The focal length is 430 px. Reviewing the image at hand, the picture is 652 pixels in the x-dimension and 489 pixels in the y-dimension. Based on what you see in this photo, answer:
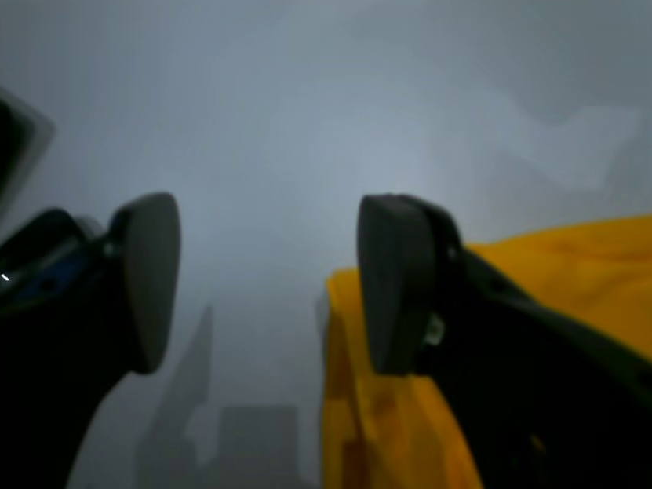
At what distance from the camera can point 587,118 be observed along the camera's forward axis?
0.17m

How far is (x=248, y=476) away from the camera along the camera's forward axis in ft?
0.66

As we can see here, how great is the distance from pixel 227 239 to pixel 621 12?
193mm

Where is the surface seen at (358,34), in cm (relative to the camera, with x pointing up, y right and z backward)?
(10.5, 1.5, -21.5)

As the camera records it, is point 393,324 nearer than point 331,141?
Yes

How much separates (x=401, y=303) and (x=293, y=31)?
0.20 m

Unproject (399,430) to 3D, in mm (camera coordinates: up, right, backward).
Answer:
(-73, 28, -173)

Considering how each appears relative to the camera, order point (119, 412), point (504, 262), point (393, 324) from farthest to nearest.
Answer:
point (119, 412) → point (504, 262) → point (393, 324)

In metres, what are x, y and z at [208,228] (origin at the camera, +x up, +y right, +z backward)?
(0.009, -0.066, -0.231)

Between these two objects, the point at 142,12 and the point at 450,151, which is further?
the point at 142,12

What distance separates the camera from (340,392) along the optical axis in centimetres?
18.9

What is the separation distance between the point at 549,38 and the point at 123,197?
239 mm

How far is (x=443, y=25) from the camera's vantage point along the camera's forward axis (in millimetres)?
199

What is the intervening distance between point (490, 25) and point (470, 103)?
3.5 cm

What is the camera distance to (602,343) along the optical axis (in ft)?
0.22

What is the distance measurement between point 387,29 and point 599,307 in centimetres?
15.0

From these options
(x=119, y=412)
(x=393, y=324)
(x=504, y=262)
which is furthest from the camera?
(x=119, y=412)

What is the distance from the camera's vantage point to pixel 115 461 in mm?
234

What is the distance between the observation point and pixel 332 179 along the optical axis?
0.681 feet

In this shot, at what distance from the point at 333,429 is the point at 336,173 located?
0.12 m

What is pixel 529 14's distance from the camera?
0.18 meters

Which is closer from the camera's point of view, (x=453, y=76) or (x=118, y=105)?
(x=453, y=76)

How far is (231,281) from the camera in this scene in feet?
0.72
